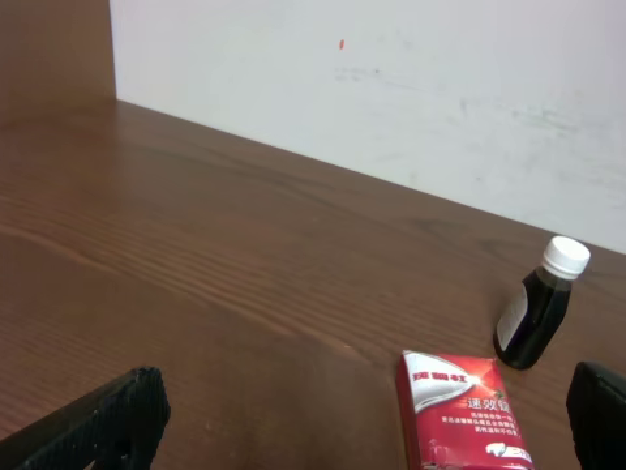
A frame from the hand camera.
Measured from the camera, the farther of the point at <178, 227> and the point at <339, 73> is the point at <339, 73>.
The actual distance between the point at <339, 73> and the point at <178, 227> is close to 29.9 cm.
Between the point at <376, 229> and the point at <194, 176>, the distance is 23.1 cm.
